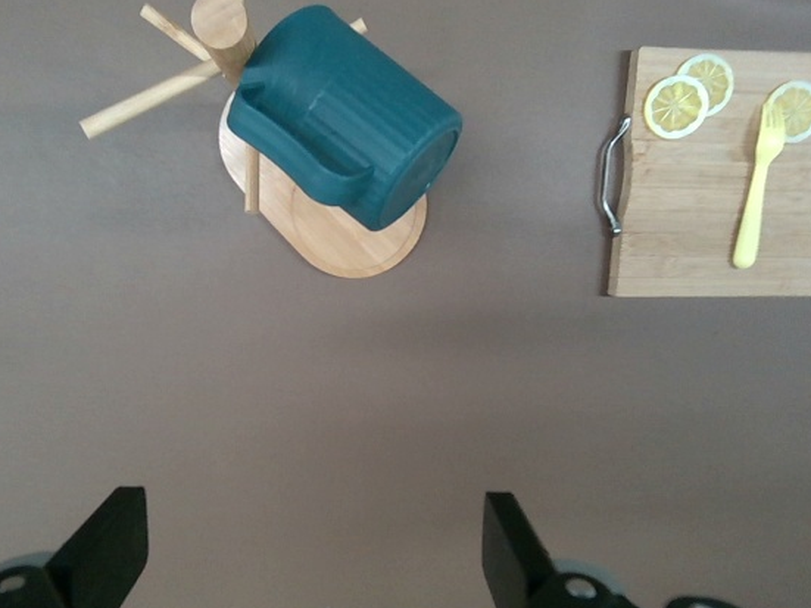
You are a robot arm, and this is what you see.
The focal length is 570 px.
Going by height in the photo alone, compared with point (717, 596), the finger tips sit higher.
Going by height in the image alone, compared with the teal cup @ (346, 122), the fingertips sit lower.
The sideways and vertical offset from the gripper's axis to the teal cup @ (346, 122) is 0.3 inches to the right and 5.5 inches up.
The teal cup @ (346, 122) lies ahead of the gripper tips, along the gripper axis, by 4.6 inches.
